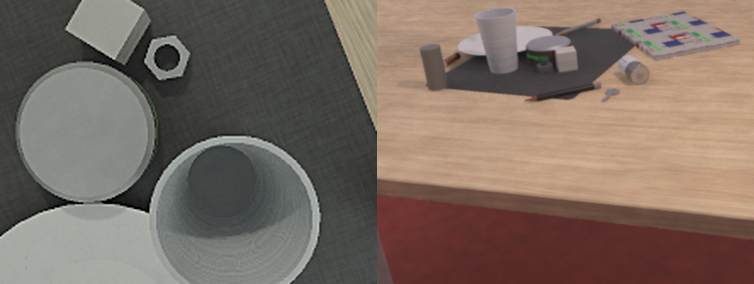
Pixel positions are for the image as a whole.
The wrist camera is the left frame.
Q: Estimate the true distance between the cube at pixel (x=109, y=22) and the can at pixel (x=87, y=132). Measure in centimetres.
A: Around 6.5 cm.
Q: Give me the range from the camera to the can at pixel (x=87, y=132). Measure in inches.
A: Around 9.9 in.
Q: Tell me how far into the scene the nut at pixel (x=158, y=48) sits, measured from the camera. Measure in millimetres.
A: Around 272 mm.
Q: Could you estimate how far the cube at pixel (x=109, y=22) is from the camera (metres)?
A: Around 0.248 m.
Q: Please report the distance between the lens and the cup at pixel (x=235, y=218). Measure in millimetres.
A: Around 272 mm.
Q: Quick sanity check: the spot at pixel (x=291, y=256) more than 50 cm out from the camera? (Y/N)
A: N.
